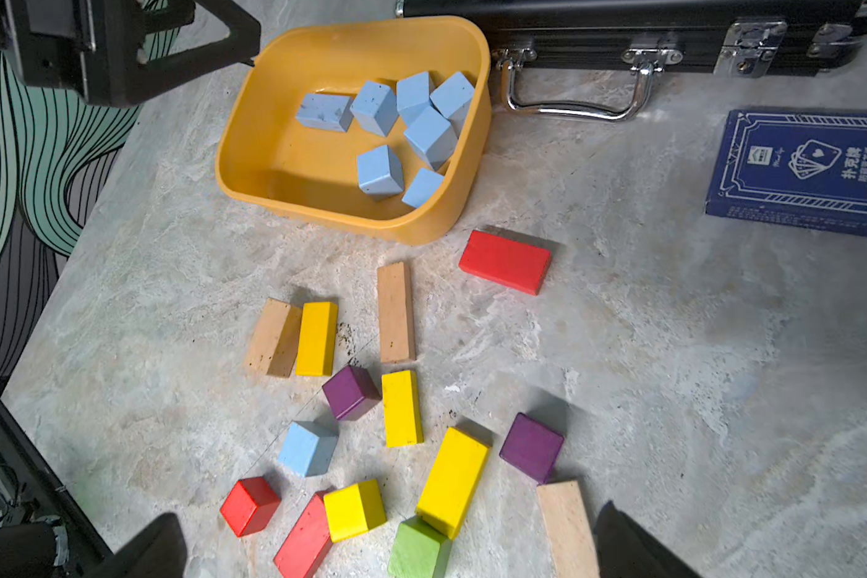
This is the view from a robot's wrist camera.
**Question:** Looking at this photo, which side of the close yellow block at <454, 476> holds the blue block at <310, 443>, right or left?
**Answer:** left

**Question:** If the image were rotated 180 degrees, which side of the blue block at <310, 443> would the close yellow block at <454, 476> be on, right or left?
**Answer:** left

